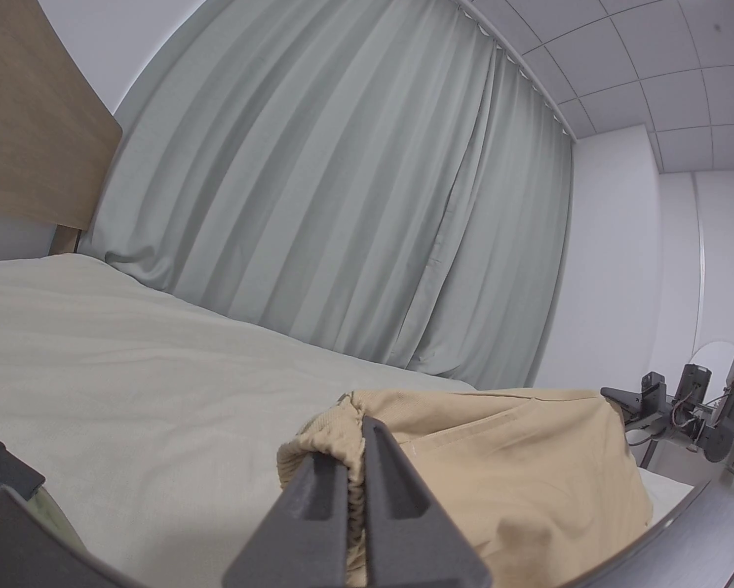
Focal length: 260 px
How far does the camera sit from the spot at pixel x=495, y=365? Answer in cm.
158.9
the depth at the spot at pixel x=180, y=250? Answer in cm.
78.5
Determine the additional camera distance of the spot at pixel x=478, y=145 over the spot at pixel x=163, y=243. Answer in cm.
54.1
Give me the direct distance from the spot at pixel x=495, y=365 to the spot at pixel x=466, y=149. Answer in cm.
136.0
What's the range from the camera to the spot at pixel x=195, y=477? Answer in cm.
17.2
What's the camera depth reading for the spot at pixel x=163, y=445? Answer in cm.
18.4
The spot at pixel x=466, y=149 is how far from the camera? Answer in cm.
130.0
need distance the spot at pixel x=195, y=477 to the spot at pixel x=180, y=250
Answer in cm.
86.8
